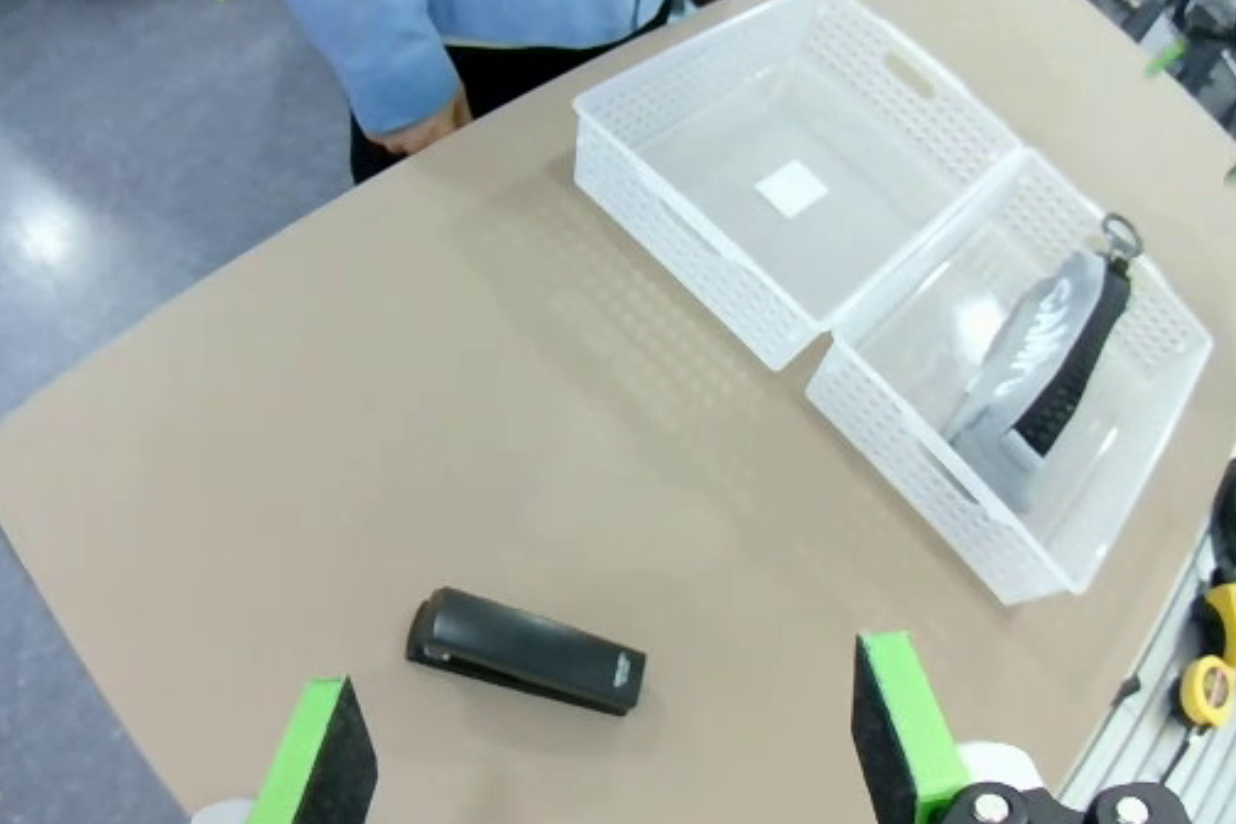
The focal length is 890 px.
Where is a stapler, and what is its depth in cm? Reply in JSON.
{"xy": [528, 653], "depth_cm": 41.3}
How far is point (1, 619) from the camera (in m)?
1.24
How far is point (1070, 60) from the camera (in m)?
0.79
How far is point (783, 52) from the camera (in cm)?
66.9
